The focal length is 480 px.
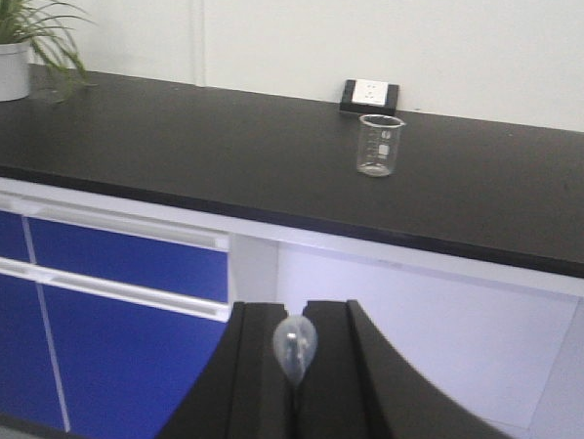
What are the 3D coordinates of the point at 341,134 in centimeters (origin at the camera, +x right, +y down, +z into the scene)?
(11.2, -19.3, 108.8)

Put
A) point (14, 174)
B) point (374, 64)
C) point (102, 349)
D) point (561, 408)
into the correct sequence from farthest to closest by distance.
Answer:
point (374, 64), point (561, 408), point (102, 349), point (14, 174)

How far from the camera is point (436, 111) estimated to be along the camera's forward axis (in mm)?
1317

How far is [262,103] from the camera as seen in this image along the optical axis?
4.272 feet

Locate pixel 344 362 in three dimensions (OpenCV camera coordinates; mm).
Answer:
(10, 29, 98)

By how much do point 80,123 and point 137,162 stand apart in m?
0.271

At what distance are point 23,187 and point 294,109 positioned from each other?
2.258ft

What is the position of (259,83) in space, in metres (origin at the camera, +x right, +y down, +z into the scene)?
(-0.096, -0.398, 1.401)

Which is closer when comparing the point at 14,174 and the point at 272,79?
the point at 14,174

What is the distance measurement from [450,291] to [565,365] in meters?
0.291

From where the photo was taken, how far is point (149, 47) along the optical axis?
1432mm

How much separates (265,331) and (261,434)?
30mm

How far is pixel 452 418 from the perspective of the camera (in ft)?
0.243

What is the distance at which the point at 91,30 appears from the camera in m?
1.453

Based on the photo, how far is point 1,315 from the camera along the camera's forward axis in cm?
101.4

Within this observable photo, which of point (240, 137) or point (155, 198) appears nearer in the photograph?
point (155, 198)

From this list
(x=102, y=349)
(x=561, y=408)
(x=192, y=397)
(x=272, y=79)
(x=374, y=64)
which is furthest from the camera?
(x=272, y=79)

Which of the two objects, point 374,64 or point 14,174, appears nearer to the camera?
point 14,174

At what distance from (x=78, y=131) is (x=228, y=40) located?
565mm

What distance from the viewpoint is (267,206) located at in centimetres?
73.0

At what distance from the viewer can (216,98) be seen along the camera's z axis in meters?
1.325

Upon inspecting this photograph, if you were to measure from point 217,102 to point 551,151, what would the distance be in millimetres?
820

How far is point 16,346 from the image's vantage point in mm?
1050
